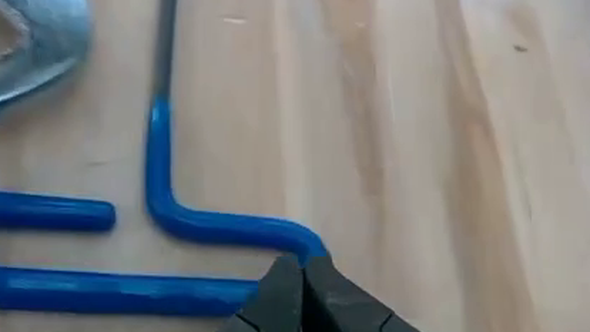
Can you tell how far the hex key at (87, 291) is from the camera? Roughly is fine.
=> about 106 millimetres
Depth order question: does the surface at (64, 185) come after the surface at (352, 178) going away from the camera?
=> no
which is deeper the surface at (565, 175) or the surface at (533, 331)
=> the surface at (565, 175)
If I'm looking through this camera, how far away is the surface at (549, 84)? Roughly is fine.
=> about 218 millimetres
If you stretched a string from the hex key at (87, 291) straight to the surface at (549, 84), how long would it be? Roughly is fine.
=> about 210 millimetres
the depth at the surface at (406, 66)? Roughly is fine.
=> about 187 millimetres
